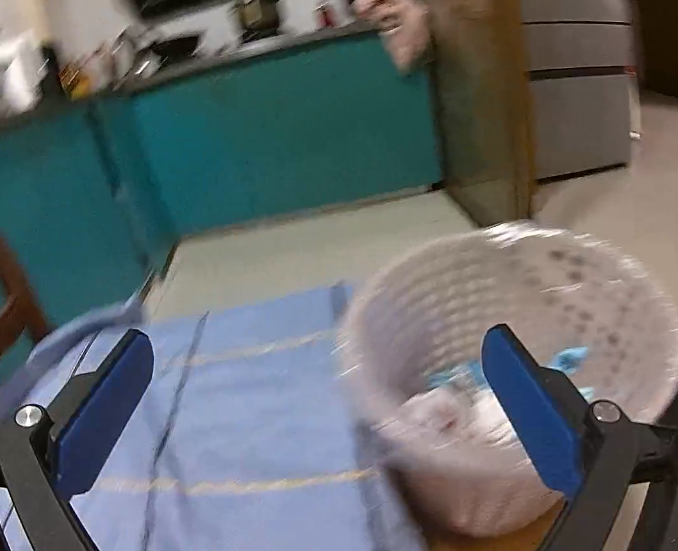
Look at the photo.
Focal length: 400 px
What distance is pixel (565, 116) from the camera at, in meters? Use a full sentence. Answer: Pixel (565, 116) appears at a camera distance of 1.434 m.
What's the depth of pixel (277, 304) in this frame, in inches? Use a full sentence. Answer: Pixel (277, 304) appears at a camera distance of 17.7 in.
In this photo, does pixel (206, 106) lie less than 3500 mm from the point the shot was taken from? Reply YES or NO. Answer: YES
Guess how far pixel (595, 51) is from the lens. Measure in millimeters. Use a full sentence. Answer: Relative to the camera, pixel (595, 51) sits at a depth of 1279 mm.
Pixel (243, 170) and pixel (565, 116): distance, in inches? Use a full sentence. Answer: The estimated distance from pixel (565, 116) to pixel (243, 170) is 57.4 in.
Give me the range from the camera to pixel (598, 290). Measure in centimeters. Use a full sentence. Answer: Pixel (598, 290) has a depth from the camera of 33.2 cm.
